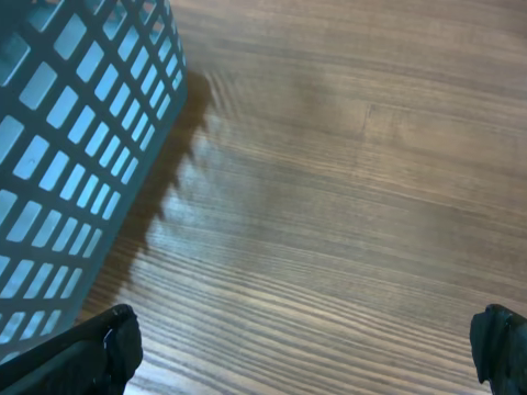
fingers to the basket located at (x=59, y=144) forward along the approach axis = 0.151 metres
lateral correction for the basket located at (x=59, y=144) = left
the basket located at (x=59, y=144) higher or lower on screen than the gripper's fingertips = higher
